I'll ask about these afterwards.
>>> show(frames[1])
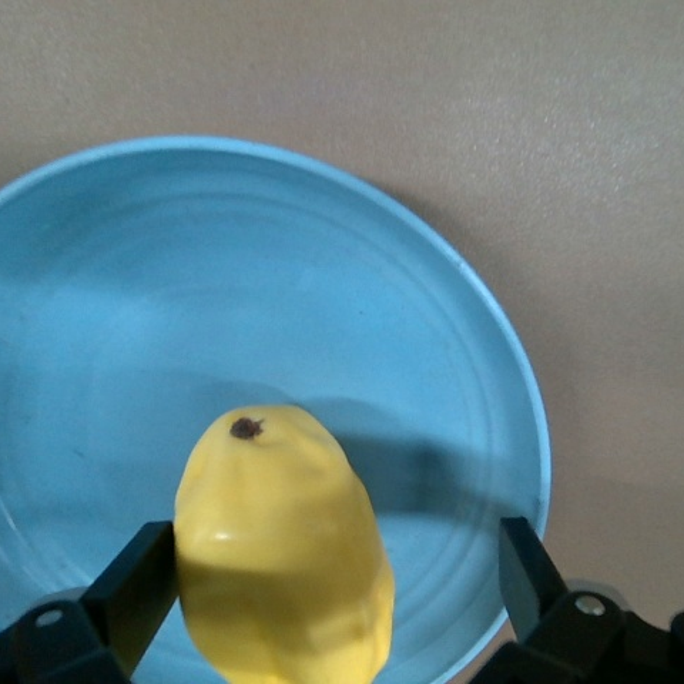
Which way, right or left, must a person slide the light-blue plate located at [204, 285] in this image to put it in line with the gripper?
Right.
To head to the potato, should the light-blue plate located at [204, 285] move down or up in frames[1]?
Down.
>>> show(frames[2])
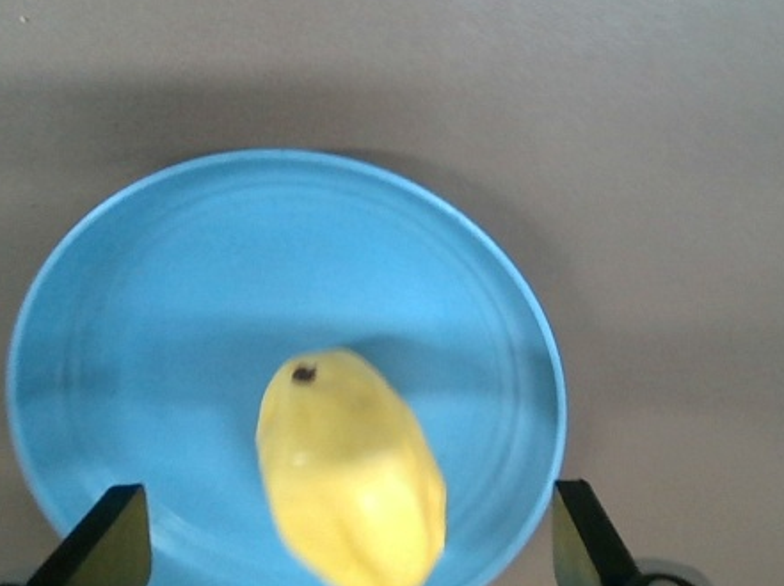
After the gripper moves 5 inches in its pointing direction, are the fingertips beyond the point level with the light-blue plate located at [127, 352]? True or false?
True.
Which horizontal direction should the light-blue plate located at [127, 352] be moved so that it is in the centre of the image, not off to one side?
Right.
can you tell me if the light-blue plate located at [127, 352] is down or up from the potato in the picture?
Up.
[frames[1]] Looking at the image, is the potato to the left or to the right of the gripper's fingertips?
Left.
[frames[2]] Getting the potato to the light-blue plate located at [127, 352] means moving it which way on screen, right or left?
Left.
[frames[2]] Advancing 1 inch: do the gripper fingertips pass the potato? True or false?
False.
